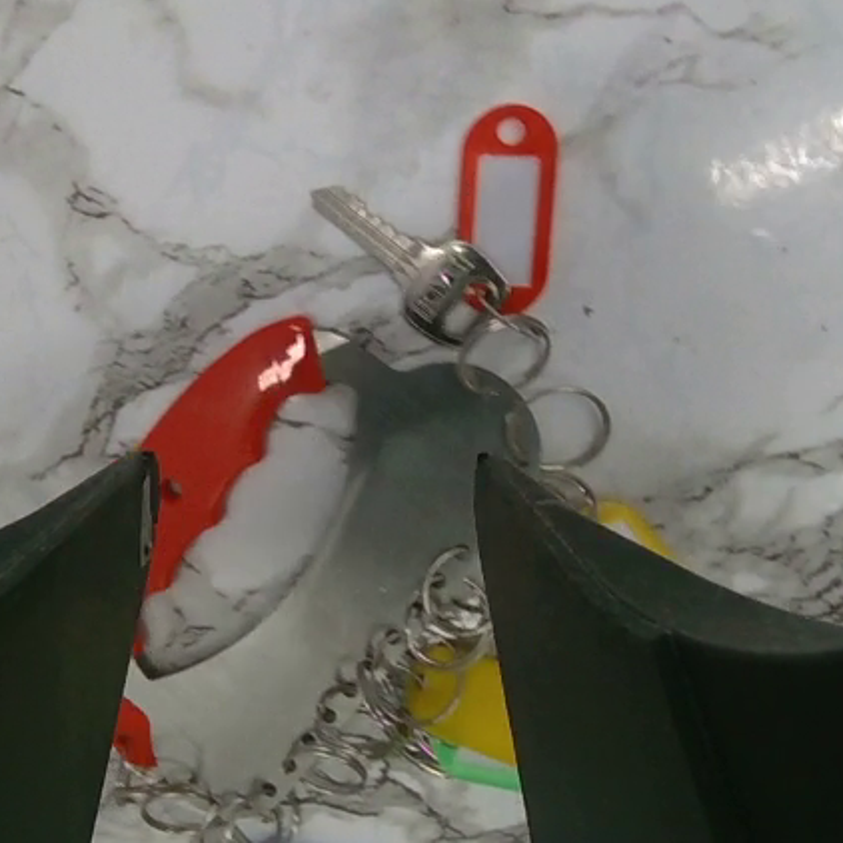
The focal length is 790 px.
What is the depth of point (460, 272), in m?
0.19
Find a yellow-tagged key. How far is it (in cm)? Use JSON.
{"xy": [476, 724], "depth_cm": 19.7}
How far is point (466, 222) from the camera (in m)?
0.19
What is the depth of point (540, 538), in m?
0.10
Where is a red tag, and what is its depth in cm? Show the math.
Pixel: (512, 144)
Opposite edges: (460, 205), (554, 211)
Apparent size = √((554 − 460)² + (211 − 205)²) = 94 px
Actual size ≈ 2.2 cm
Depth = focal length × actual size / apparent size = 790 × 2.2 / 94 = 18.5 cm
